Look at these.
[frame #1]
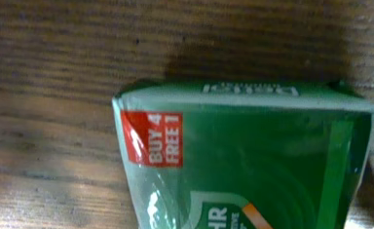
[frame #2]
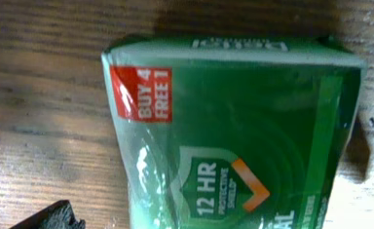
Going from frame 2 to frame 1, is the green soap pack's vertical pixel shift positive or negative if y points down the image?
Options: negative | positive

positive

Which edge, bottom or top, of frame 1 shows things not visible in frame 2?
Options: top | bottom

top

